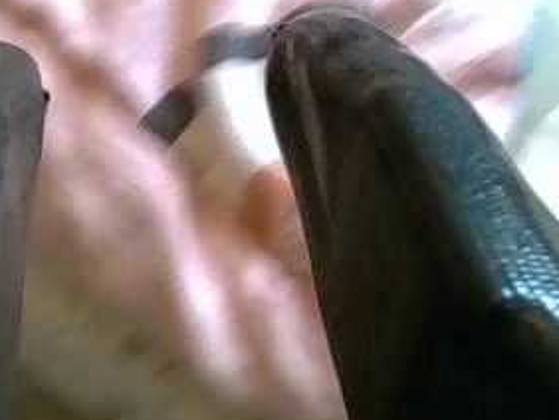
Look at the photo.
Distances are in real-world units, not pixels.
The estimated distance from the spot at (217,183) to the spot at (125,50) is 0.046 metres.
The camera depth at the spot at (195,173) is 0.212 metres.
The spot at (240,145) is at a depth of 0.211 metres.
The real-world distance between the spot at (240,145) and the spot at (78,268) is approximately 0.056 metres.
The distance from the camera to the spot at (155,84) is 0.216 metres.
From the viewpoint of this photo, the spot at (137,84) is 0.215 metres away.
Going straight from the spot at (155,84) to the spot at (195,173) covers 0.028 metres.
